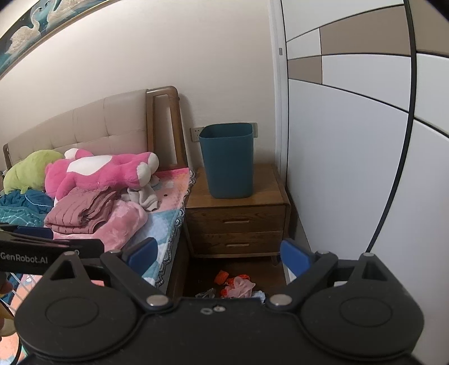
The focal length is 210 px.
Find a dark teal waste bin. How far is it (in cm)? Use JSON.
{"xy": [226, 145], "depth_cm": 74.0}
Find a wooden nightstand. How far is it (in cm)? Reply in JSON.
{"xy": [247, 227], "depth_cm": 93.7}
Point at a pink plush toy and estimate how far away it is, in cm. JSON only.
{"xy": [84, 170], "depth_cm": 77.9}
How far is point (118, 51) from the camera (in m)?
0.82
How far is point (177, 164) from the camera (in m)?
1.06
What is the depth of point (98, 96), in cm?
93.4
